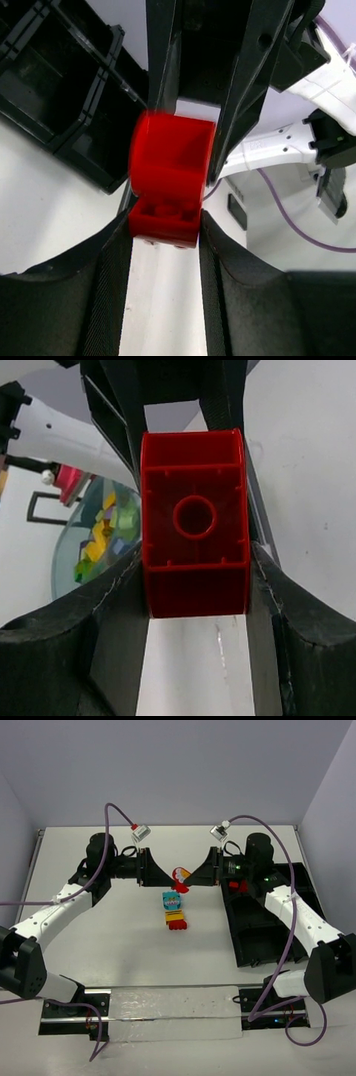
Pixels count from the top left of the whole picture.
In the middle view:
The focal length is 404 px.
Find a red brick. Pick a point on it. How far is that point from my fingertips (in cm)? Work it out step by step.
Where the fingertips would meet: at (200, 547), depth ~ 14.9 cm
Red brick: at (195, 484), depth ~ 12.2 cm
Ahead = object depth - fingertip depth = 12.2 - 14.9 = -2.7 cm
Right of the fingertips ~ 0.0 cm
Down from the fingertips ~ -2.2 cm
Total distance = sqrt(ahead**2 + right**2 + down**2) = sqrt((-2.7)**2 + 0.0**2 + (-2.2)**2) = 3.5 cm
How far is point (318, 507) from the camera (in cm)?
50.9
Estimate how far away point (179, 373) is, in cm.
20.1
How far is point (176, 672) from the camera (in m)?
0.659
